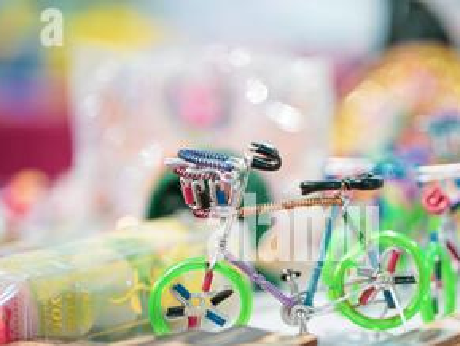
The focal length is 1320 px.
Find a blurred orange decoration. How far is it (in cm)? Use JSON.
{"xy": [409, 96], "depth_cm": 93.6}
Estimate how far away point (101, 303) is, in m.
0.641
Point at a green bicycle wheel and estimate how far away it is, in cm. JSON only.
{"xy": [198, 302], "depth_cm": 62.0}
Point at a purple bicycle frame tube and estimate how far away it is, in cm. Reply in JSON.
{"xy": [260, 279], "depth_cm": 64.3}
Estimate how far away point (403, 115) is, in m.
0.923
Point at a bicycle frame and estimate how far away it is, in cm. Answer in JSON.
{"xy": [265, 279], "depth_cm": 64.6}
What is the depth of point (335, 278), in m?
0.645
